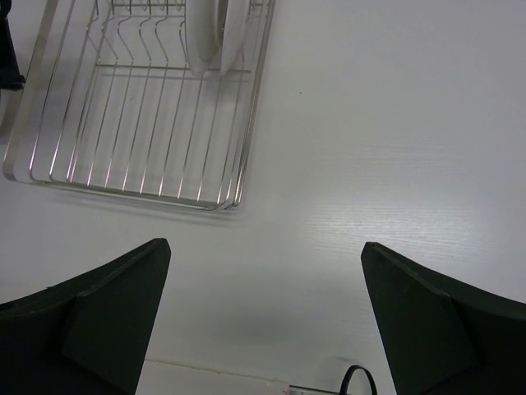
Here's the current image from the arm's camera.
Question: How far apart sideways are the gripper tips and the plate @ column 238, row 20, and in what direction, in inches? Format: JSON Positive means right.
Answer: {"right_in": -1.1}

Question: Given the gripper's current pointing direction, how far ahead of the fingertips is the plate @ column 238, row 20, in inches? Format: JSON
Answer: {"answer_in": 11.8}

